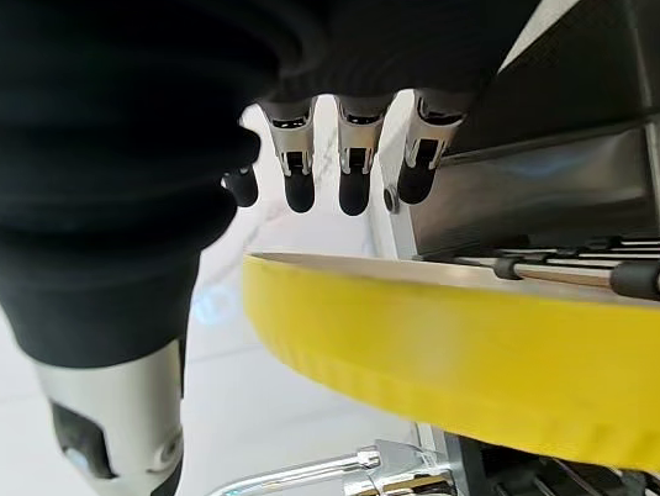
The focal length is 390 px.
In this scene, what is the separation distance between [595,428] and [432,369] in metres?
0.030

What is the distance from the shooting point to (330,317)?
106 mm

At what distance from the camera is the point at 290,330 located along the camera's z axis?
0.381 feet

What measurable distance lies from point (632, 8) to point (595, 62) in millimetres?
46

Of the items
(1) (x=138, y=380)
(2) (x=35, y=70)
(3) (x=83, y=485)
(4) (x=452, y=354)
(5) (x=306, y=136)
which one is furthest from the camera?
(3) (x=83, y=485)

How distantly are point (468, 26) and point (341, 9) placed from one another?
2.5cm

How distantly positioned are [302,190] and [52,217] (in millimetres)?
150

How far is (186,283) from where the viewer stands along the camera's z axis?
6.6 cm

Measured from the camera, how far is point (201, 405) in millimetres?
459

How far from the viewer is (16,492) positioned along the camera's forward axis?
42.2 centimetres

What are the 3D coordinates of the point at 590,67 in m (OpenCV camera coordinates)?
(0.104, -0.073, 0.167)

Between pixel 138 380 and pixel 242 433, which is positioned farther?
pixel 242 433

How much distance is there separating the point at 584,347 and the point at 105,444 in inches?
3.33

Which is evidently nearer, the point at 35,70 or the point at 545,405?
the point at 35,70

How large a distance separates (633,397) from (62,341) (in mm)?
91

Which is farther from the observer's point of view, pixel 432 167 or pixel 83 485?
pixel 83 485

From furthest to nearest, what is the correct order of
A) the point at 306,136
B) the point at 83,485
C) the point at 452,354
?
the point at 83,485 → the point at 306,136 → the point at 452,354

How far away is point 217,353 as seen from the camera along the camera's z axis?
0.459 meters

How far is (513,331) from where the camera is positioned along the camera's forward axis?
3.05 inches

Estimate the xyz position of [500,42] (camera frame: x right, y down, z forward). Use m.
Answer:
(0.032, -0.038, 0.077)

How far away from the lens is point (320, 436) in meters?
0.479

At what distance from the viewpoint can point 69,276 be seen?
4.9 cm

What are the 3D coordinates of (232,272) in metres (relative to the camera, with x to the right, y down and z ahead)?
(-0.119, 0.030, 0.461)
